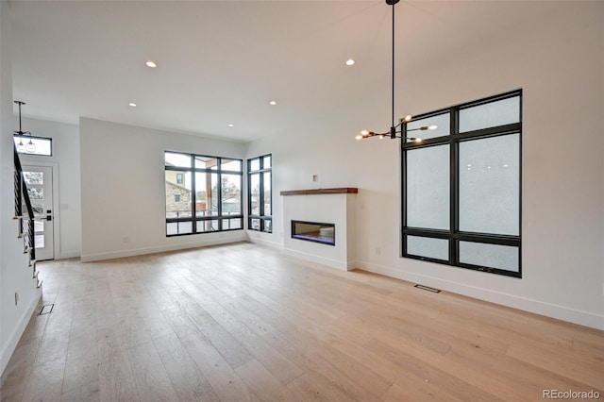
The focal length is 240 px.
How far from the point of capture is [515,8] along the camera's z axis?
2479mm

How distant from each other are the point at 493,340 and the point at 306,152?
4618 mm

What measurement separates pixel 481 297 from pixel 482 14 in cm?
331

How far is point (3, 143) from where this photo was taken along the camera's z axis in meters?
2.31

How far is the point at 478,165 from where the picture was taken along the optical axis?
334cm

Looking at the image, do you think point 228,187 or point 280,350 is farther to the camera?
point 228,187

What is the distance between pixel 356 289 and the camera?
3648 mm

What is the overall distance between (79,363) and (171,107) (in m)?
4.28

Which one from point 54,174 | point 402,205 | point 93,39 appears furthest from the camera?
point 54,174

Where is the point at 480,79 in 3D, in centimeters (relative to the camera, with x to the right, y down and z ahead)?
(233, -158, 318)

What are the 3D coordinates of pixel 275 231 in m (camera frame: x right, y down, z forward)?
(-0.74, 0.85, 6.77)

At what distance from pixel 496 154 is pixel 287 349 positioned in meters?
3.45

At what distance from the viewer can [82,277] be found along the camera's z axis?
4.31 metres

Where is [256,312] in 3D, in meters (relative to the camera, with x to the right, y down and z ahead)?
(-0.55, 1.34, 2.92)

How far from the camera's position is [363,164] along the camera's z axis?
456 centimetres

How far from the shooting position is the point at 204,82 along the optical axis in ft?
12.6

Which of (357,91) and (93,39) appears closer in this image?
(93,39)

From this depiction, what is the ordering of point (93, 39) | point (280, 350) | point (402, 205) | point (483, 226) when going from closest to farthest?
1. point (280, 350)
2. point (93, 39)
3. point (483, 226)
4. point (402, 205)

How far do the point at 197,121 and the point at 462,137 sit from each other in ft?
17.4

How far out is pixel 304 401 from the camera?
1.65 m

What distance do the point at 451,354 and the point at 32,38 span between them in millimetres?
5376

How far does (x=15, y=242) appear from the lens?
257 centimetres

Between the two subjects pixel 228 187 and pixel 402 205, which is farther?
pixel 228 187
